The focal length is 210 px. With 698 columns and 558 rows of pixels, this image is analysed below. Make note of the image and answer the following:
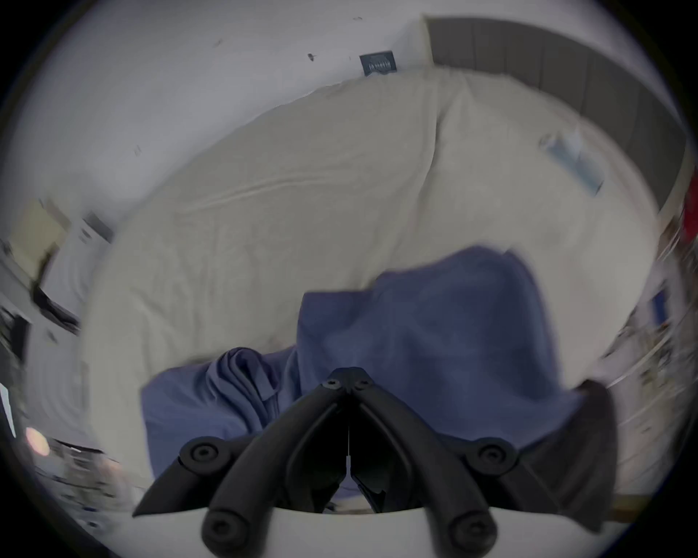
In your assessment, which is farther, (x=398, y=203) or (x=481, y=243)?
(x=398, y=203)

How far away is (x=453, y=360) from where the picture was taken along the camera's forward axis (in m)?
0.162

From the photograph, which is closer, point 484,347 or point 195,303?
point 484,347

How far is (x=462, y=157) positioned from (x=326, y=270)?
265 mm

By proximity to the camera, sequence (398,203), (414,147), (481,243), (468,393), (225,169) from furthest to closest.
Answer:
1. (225,169)
2. (414,147)
3. (398,203)
4. (481,243)
5. (468,393)

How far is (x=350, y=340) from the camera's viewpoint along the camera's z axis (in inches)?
6.63

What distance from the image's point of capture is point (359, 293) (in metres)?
0.183

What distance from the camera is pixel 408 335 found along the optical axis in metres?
0.169

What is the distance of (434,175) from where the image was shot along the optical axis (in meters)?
0.236

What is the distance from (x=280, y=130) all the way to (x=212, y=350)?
0.462m

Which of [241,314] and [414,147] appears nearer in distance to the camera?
[241,314]

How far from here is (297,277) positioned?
0.648 feet

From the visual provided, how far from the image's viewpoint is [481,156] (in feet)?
0.806

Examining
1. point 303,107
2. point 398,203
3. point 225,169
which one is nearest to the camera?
point 398,203

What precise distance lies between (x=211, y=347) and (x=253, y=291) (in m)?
0.077

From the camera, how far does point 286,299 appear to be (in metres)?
0.189

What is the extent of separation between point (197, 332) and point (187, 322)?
2.3 cm

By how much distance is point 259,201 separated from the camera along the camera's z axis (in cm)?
25.8

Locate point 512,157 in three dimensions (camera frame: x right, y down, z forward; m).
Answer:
(0.279, -0.211, 0.240)

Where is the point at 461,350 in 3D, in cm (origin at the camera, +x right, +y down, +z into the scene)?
(10.2, 6.4, 16.4)

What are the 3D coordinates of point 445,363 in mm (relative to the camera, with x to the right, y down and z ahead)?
(86, 75, 162)

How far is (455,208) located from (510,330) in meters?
0.145

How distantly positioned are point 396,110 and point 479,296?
1.347 feet
